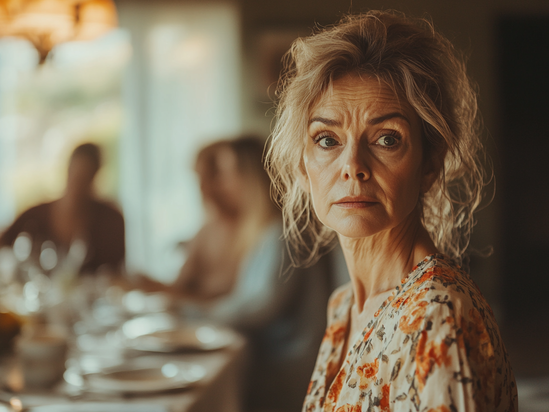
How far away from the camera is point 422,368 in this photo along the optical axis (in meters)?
0.48

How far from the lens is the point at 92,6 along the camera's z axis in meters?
2.02

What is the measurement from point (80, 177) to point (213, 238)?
1.09 metres

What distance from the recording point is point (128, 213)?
376 cm

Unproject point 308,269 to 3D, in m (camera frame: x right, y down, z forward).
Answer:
(0.16, 0.30, 2.56)

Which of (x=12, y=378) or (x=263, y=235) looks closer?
(x=12, y=378)

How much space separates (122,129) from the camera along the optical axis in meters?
3.74

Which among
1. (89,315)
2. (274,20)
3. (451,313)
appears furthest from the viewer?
(274,20)

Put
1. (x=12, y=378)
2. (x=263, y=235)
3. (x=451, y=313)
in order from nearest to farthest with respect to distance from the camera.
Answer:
(x=451, y=313) < (x=12, y=378) < (x=263, y=235)

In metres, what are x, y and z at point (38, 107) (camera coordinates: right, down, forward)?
(-1.65, -0.69, 3.77)

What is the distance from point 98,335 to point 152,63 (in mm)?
2267

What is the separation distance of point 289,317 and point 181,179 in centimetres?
155

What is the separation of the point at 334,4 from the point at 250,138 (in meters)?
1.07

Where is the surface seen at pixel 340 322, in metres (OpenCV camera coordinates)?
(0.09, 0.17, 0.78)

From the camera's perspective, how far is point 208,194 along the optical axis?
3419mm

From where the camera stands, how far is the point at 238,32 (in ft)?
12.2

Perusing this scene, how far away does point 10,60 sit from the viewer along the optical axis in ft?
12.5

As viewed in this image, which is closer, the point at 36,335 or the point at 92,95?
the point at 36,335

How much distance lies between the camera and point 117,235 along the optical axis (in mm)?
3722

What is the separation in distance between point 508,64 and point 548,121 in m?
0.47

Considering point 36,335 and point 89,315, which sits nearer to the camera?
point 36,335

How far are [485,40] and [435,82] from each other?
11.0 ft

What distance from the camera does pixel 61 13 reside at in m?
1.87
